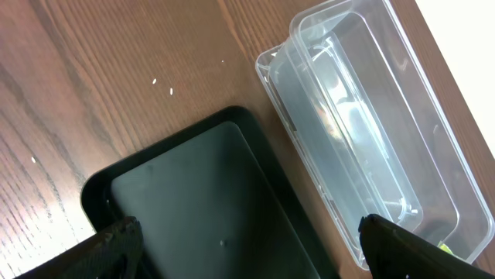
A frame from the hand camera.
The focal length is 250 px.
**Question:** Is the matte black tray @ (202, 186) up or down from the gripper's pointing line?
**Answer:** Down.

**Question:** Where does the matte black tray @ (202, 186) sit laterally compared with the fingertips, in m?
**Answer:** 0.054 m to the left.

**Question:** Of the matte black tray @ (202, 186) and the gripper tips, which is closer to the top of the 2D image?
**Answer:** The matte black tray @ (202, 186).

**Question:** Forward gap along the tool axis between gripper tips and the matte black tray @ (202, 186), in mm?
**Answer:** Roughly 168 mm.

